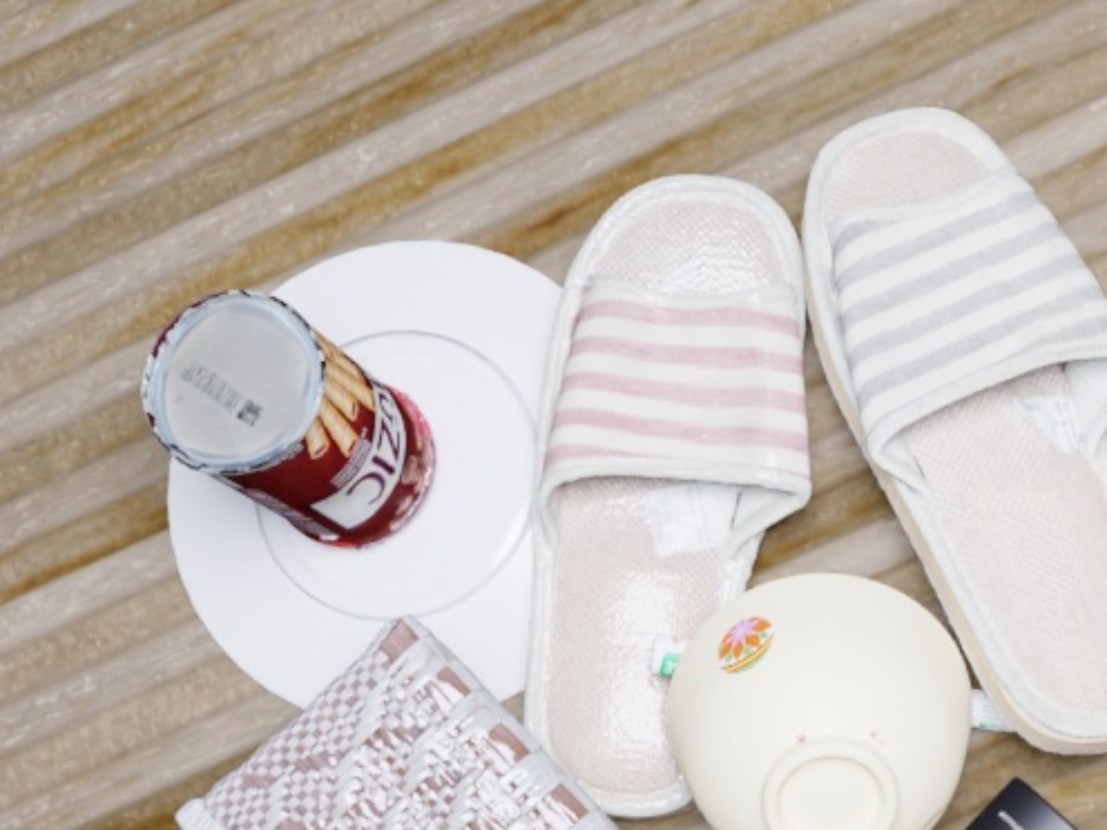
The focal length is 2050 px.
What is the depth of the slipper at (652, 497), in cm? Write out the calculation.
Edge pixels: (705, 177), (640, 817)
Physical size across the view ≈ 25.6 cm
Size in the image = √((705 − 640)² + (817 − 177)²) = 643 px
Depth = focal length × physical size ÷ size in the image = 2050 × 25.6 ÷ 643 = 81.6 cm
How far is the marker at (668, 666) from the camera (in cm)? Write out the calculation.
Edge pixels: (658, 659), (1001, 714)
Physical size across the view ≈ 13.5 cm
Size in the image = √((1001 − 658)² + (714 − 659)²) = 347 px
Depth = focal length × physical size ÷ size in the image = 2050 × 13.5 ÷ 347 = 79.8 cm
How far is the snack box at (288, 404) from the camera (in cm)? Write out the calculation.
Edge pixels: (156, 341), (427, 493)
Physical size across the view ≈ 11.9 cm
Size in the image = √((427 − 156)² + (493 − 341)²) = 311 px
Depth = focal length × physical size ÷ size in the image = 2050 × 11.9 ÷ 311 = 78.4 cm
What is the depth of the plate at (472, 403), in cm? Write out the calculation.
Edge pixels: (305, 270), (305, 703)
Physical size across the view ≈ 18.1 cm
Size in the image = 703 − 270 = 433 px
Depth = focal length × physical size ÷ size in the image = 2050 × 18.1 ÷ 433 = 85.7 cm
